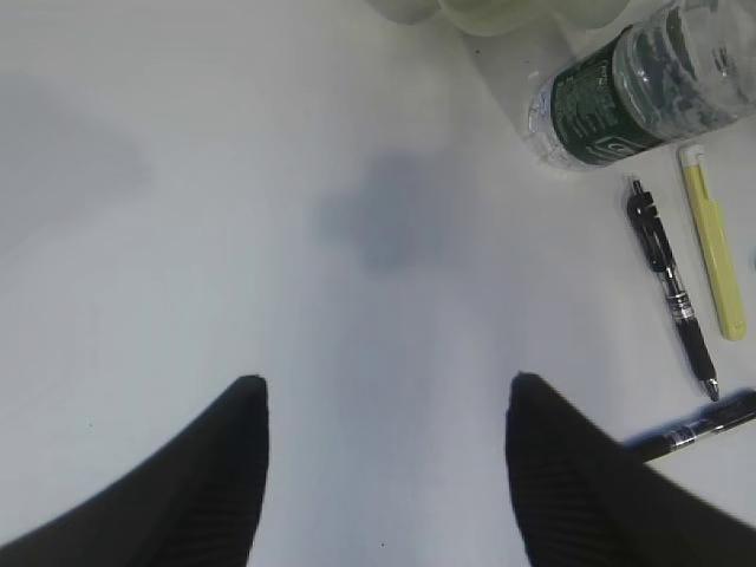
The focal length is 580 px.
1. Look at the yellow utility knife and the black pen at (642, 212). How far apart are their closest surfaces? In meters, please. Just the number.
0.019
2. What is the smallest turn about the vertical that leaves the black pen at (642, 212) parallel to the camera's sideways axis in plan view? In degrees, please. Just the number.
66
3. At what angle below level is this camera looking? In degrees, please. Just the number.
74
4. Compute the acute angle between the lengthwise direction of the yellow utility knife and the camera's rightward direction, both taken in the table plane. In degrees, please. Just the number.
75
